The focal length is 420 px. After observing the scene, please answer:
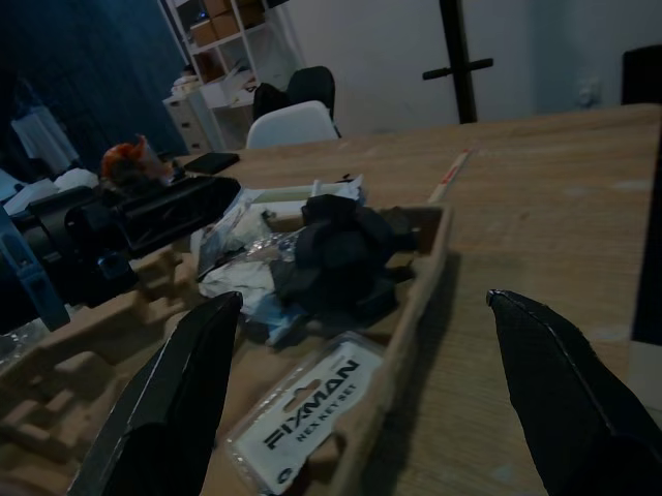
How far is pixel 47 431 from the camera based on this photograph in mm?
323

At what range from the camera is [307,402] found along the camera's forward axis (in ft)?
0.865

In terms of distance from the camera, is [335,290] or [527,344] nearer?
[527,344]

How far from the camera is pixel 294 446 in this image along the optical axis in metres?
0.237

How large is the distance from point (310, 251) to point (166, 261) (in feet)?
0.823

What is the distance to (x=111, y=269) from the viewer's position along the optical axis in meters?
0.229

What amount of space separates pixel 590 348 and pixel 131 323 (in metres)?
0.382

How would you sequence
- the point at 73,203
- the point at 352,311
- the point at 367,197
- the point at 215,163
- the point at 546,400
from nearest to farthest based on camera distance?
the point at 546,400, the point at 73,203, the point at 352,311, the point at 367,197, the point at 215,163

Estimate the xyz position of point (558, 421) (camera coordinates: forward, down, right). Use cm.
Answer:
(7.5, 3.1, 4.2)

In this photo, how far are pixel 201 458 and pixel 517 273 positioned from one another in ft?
1.003

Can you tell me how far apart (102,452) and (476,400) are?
9.02 inches

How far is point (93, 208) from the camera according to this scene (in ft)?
0.726

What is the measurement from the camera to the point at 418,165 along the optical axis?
1.906 ft

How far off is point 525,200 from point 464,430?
0.264 m

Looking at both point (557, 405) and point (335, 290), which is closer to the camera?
point (557, 405)

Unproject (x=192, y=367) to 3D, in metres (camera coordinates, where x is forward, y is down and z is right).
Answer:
(0.076, 0.022, -0.024)

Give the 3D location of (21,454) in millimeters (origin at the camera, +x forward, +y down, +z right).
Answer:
(318, 154, -227)

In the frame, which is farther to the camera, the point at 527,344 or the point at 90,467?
the point at 527,344

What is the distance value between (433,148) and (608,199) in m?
0.283

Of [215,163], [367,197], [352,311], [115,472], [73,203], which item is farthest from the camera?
[215,163]

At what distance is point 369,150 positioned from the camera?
70.6cm

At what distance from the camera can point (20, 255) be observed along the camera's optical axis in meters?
0.200

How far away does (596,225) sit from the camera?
0.349 meters
